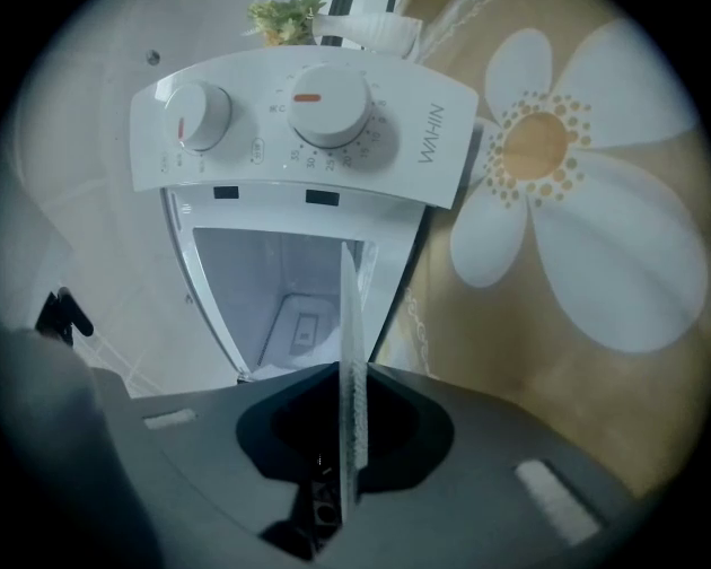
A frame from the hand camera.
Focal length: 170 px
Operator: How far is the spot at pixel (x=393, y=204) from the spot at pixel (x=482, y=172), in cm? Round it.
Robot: about 6 cm
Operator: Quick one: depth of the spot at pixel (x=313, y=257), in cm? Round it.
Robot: about 42 cm
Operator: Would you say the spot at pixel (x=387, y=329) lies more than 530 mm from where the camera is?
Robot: no
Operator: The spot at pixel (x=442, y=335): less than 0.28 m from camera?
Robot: yes
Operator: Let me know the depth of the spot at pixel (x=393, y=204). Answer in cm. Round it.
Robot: about 12 cm
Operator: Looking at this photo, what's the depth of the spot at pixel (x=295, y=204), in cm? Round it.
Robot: about 11 cm
